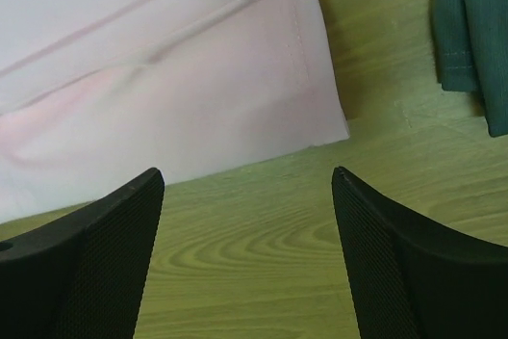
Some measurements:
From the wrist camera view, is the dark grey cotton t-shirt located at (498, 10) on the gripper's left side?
No
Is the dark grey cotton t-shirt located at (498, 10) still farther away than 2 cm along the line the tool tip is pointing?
Yes
